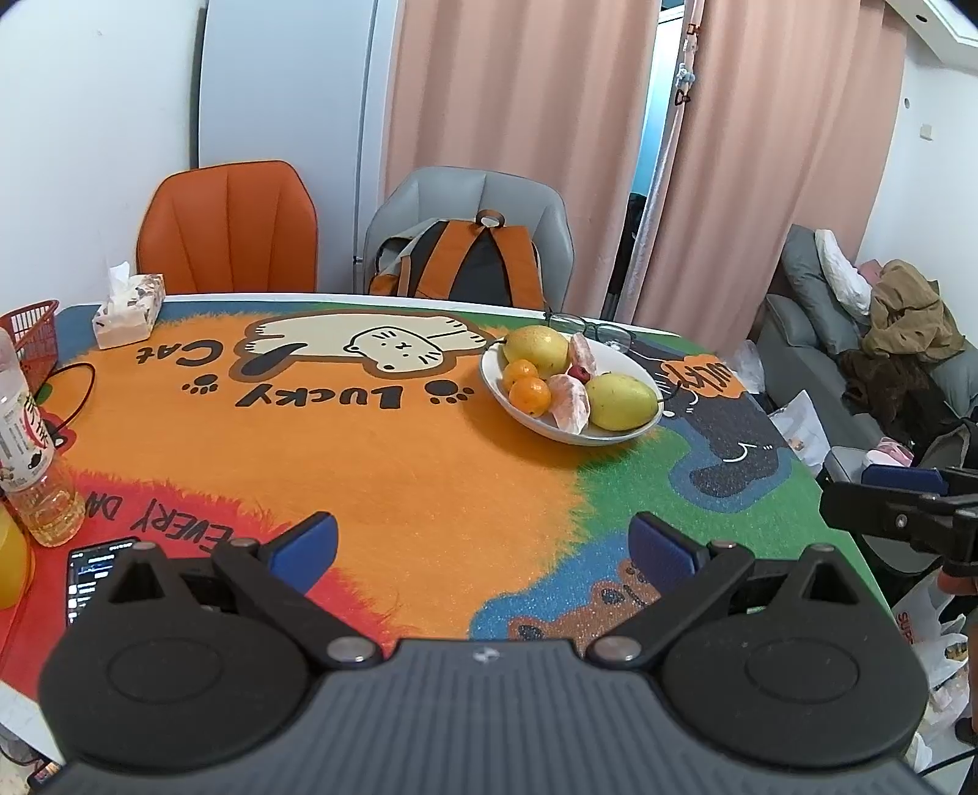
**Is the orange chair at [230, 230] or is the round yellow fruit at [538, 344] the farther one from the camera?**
That would be the orange chair.

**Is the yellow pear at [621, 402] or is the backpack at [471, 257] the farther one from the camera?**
That would be the backpack.

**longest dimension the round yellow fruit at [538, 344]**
76 mm or so.

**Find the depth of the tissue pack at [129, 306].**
The depth is 467 mm.

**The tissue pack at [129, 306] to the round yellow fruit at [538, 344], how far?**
~547 mm

